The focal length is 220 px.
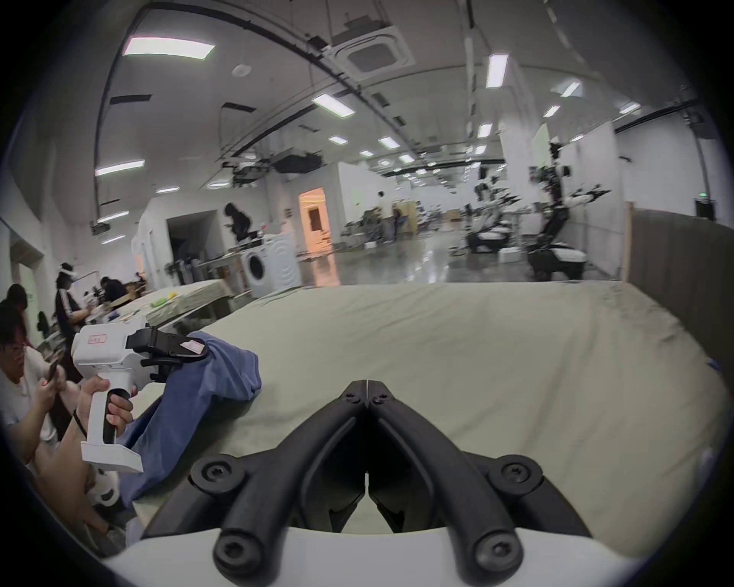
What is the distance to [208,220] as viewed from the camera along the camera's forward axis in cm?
601.9

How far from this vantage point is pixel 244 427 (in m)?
0.31

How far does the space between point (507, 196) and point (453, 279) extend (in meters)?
2.22

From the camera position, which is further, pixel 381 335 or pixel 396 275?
pixel 396 275

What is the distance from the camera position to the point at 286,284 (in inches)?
116.13

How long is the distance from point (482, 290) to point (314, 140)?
8.51 m

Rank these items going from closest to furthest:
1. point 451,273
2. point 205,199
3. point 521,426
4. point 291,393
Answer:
point 521,426, point 291,393, point 451,273, point 205,199

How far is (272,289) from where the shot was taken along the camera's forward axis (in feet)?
9.09

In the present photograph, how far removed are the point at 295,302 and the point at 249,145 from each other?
632.1 cm

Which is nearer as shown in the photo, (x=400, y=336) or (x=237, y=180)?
(x=400, y=336)

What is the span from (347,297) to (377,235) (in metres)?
6.08

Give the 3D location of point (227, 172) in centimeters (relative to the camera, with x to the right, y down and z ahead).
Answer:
(-488.6, -429.4, 585.4)

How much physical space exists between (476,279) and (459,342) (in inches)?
88.90

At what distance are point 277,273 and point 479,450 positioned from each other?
2952mm

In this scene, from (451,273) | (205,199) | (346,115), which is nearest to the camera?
(451,273)

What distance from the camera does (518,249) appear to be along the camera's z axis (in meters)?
2.76

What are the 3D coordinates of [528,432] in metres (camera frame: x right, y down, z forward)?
(0.241, 0.204, 0.219)

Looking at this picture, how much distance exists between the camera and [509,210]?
9.714 ft

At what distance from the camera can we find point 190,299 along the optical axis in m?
1.35

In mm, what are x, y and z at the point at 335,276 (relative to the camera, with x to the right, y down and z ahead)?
(-544, -320, 3824)

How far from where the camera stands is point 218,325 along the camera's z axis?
0.88 metres

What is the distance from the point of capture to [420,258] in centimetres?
403.8

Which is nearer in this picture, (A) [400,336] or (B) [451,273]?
(A) [400,336]
